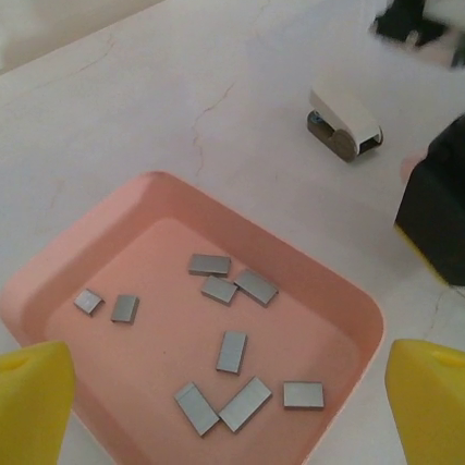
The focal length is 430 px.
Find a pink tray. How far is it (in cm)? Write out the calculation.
Position in the image: (320, 331)
Endpoints: (47, 247), (323, 432)
Size in the image = sqrt((323 - 47)^2 + (432 - 247)^2) = 332 px
Actual size ≈ 18.5 cm
Depth = focal length * actual size / size in the image = 430 * 18.5 / 332 = 24.0 cm
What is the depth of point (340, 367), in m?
0.228
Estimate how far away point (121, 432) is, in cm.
22.0
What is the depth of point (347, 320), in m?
0.234
